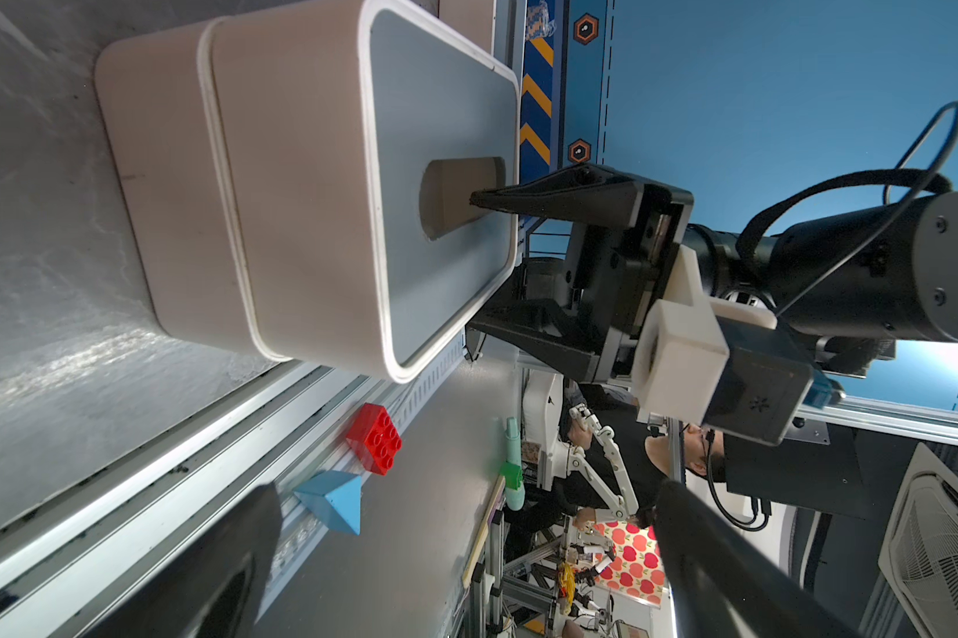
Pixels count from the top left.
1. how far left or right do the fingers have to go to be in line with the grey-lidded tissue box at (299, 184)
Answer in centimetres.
6 cm to the left.
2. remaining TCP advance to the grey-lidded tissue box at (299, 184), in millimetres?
63 mm.
